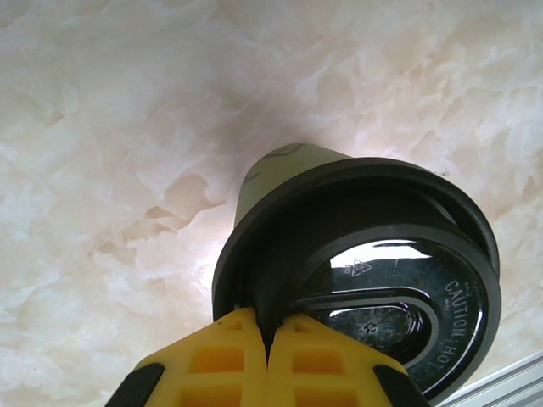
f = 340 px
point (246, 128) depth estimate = 18 centimetres
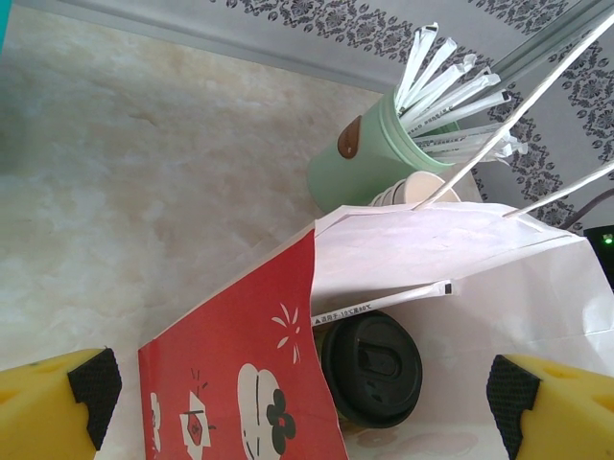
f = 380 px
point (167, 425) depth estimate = 23 centimetres
